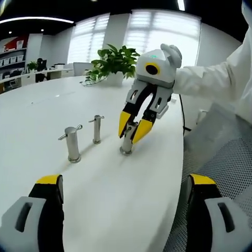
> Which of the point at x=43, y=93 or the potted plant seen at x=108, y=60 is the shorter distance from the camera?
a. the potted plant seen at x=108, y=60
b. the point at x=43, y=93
b.
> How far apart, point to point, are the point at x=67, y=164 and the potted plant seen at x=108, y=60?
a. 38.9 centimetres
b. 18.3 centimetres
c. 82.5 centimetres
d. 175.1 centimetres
c.
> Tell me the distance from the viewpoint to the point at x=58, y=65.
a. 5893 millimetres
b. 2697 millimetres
b.
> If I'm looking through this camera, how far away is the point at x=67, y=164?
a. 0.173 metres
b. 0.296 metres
a.
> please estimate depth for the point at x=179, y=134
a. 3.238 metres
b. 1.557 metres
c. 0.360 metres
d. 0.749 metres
c.
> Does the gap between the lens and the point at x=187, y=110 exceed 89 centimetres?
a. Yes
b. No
a.
